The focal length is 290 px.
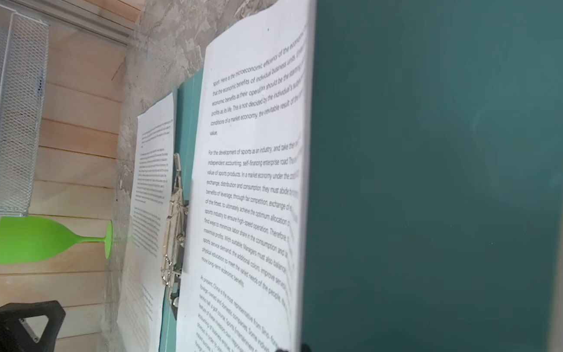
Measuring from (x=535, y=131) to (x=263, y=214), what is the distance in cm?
11.0

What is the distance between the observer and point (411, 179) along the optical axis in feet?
0.30

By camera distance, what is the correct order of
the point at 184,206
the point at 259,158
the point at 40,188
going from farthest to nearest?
the point at 40,188
the point at 184,206
the point at 259,158

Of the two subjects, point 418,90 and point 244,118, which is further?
point 244,118

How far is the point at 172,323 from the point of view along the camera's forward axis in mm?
244

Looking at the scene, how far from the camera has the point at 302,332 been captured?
0.12 metres

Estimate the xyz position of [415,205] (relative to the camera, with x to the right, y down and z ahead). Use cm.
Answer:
(4.2, 0.9, 9.1)

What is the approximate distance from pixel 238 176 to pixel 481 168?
12.6cm

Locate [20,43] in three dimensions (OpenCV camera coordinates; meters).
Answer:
(-0.446, -0.211, 0.519)

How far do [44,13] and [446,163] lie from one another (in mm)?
811

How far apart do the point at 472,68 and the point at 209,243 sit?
0.17 m

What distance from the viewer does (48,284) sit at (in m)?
0.62

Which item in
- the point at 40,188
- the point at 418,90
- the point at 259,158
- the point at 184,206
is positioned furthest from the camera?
the point at 40,188

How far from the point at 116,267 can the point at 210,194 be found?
40.2cm

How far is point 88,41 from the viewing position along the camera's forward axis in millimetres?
678

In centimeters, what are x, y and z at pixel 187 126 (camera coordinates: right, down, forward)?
(-8.8, -4.2, 27.6)

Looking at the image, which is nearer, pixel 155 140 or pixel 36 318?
pixel 36 318

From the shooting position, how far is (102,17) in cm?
67.0

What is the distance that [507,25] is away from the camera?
0.08m

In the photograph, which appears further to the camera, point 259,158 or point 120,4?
point 120,4

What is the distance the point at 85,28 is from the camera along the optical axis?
2.165ft

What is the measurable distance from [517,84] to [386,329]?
7.6 cm

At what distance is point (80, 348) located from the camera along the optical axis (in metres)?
0.65
